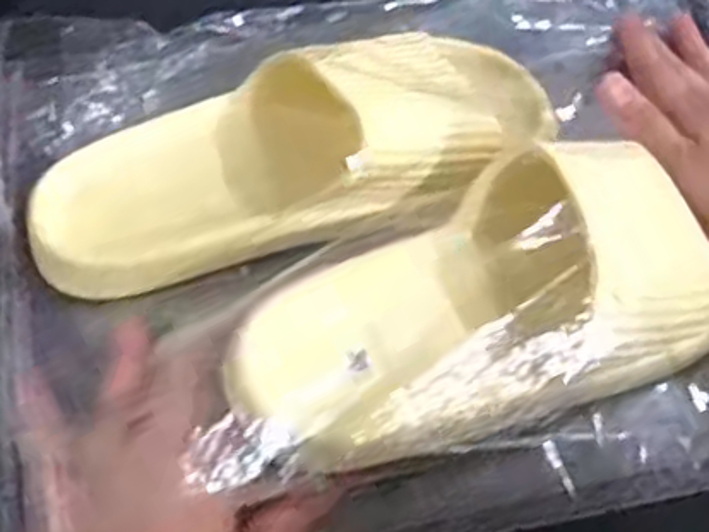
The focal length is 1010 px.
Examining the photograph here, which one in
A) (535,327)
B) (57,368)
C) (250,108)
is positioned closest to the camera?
(535,327)

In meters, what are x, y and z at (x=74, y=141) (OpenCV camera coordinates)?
(-0.139, -0.062, 0.512)

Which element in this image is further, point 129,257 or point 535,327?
point 129,257

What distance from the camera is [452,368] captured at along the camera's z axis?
0.393m

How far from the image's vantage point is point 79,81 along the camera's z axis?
1.707 ft

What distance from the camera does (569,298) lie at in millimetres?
394

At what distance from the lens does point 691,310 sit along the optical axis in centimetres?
42.0

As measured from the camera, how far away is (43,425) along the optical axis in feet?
1.355

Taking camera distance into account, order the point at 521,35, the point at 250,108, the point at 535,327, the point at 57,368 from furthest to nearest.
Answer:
the point at 521,35
the point at 250,108
the point at 57,368
the point at 535,327

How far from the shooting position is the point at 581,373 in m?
0.399

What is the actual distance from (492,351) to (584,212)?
0.225 ft

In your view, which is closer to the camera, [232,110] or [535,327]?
[535,327]

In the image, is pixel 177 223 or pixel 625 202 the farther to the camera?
pixel 177 223

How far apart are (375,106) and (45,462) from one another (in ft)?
0.657

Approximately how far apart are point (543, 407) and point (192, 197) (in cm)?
19.2

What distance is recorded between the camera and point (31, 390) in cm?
43.1

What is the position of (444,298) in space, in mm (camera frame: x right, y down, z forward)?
(38, 14, 430)

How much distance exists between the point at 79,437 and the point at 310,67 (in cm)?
19.0

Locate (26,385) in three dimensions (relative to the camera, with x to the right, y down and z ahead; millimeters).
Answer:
(-137, 50, 433)

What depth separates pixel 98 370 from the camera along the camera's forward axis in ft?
1.417

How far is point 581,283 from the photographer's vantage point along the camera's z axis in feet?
1.292

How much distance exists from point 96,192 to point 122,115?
0.059 meters

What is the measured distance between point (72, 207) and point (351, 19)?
7.23 inches
